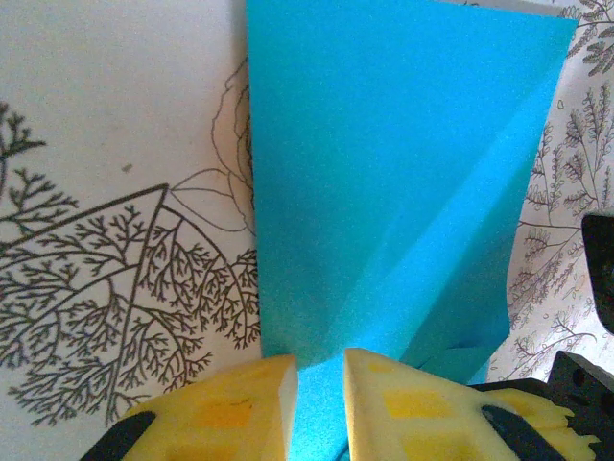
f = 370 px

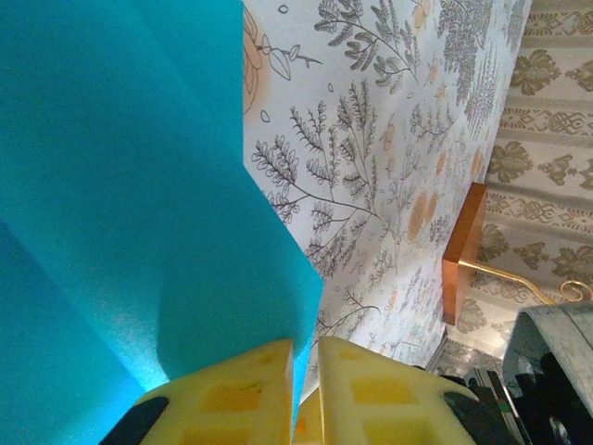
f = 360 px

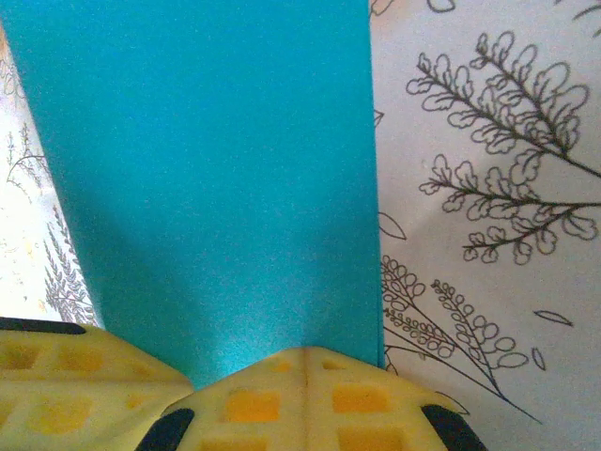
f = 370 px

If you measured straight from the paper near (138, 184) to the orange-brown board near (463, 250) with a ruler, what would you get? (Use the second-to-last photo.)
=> 42 cm
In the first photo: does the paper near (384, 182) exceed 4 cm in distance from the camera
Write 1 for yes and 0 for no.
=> 1
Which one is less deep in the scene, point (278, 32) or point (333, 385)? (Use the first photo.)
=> point (278, 32)
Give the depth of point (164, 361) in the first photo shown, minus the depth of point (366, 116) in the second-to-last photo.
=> -9 cm
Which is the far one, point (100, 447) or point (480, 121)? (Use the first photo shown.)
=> point (480, 121)
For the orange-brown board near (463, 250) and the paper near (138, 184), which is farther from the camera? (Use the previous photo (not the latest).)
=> the orange-brown board
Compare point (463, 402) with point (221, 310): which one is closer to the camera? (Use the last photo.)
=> point (463, 402)
